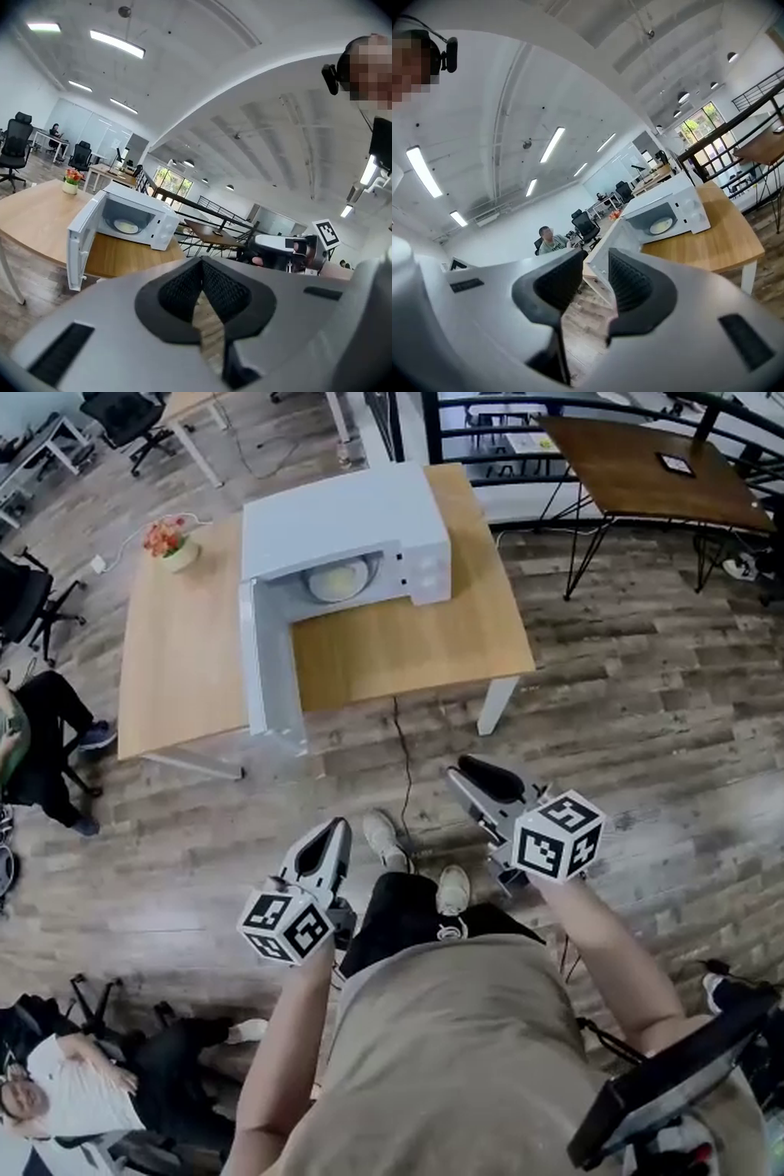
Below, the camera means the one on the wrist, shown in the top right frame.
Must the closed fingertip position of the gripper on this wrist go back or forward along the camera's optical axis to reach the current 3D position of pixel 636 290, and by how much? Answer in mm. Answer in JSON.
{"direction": "back", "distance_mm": 48}

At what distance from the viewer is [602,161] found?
588.8 centimetres

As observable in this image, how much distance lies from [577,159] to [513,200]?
3617mm

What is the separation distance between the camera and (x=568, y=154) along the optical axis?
16.322 feet

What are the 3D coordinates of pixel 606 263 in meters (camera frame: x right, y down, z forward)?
(0.080, 0.302, 0.467)

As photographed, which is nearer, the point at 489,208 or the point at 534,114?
the point at 534,114

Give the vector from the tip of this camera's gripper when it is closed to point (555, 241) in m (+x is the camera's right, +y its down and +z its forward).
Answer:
(-0.602, 0.773, 1.914)

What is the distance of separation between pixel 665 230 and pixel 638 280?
677mm

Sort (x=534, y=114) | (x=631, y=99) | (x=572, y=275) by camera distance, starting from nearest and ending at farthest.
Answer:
(x=572, y=275) < (x=631, y=99) < (x=534, y=114)

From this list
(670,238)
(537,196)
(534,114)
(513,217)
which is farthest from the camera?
(537,196)

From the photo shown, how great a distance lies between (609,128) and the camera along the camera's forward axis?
475.5 cm

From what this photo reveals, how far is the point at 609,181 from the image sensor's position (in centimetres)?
587.2

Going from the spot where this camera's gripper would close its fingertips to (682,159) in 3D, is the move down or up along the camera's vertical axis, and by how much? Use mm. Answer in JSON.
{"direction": "up", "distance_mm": 459}

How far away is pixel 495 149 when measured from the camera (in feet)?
7.254

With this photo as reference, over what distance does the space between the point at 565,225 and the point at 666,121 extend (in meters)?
7.121

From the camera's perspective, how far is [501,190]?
409.3cm

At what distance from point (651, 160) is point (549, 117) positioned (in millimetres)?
4483

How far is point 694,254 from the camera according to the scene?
0.354m

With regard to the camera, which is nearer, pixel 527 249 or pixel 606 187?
pixel 527 249

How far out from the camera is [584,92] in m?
2.458

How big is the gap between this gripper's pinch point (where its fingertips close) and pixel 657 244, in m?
0.679

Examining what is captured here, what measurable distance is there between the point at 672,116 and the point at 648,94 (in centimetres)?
211.2

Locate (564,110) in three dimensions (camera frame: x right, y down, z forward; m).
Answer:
(-0.675, -2.367, 2.748)

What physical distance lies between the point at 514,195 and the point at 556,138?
356.0 cm

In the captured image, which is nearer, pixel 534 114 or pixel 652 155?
pixel 534 114

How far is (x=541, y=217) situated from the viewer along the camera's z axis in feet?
16.987

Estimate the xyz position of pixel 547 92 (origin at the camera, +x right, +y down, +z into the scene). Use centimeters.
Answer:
(-91.9, -226.1, 197.1)
